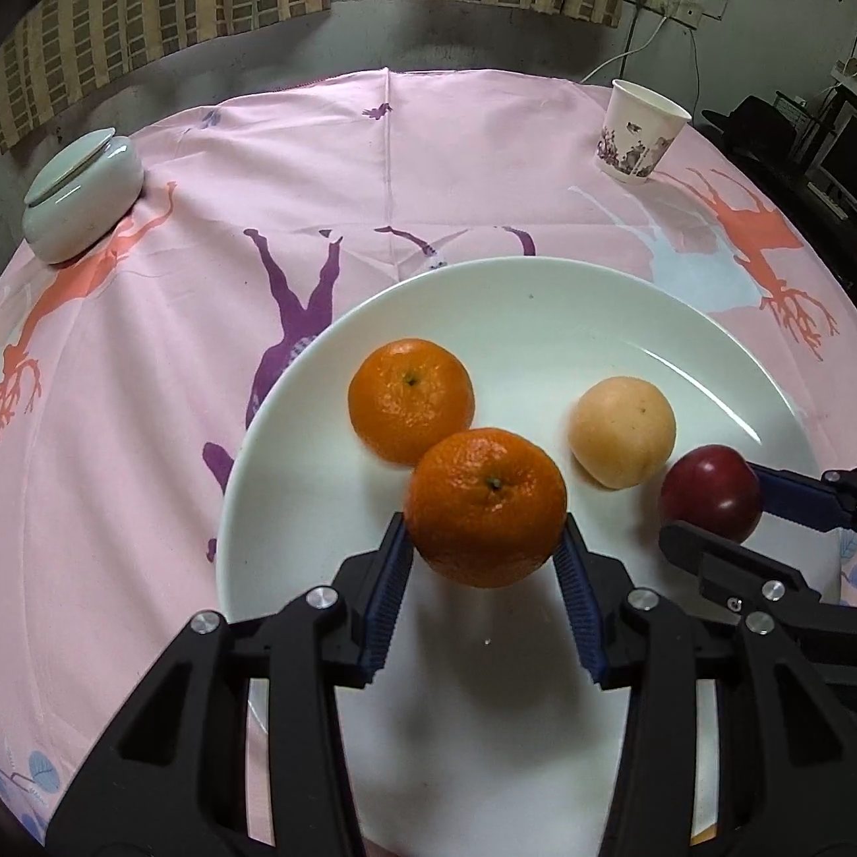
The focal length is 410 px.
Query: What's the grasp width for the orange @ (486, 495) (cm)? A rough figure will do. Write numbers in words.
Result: four centimetres
